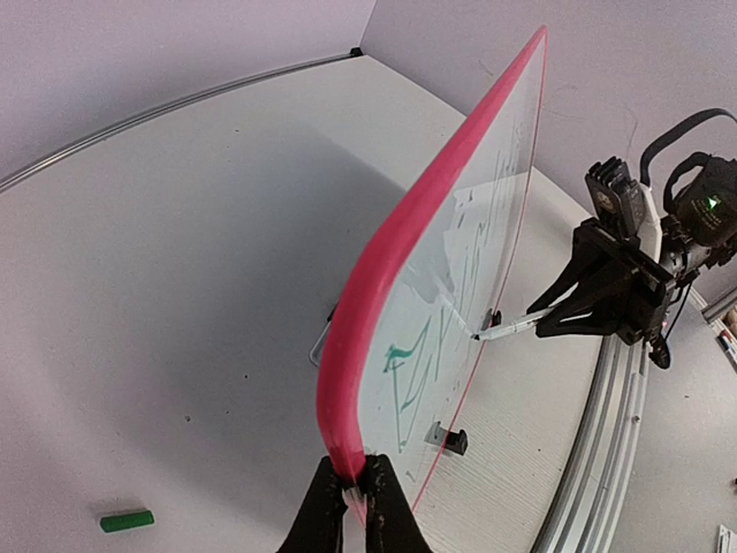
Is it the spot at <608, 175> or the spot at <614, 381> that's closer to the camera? the spot at <608, 175>
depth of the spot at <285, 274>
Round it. ~16 inches
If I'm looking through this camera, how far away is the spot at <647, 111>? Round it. ~23 inches
